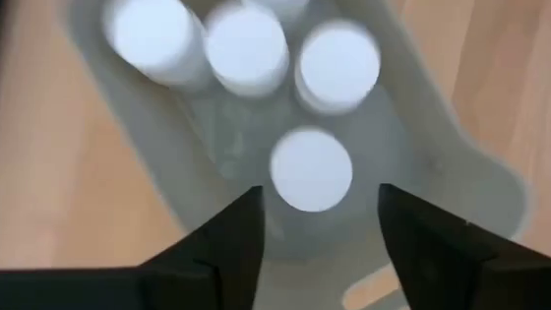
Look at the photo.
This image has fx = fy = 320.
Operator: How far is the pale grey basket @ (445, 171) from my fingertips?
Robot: About 14.0 cm from the pale grey basket @ (445, 171).
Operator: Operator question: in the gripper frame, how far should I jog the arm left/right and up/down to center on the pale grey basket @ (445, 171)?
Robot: To line the gripper up with the pale grey basket @ (445, 171) in its own frame, it should move 9.4 cm to the right and 3.7 cm down.
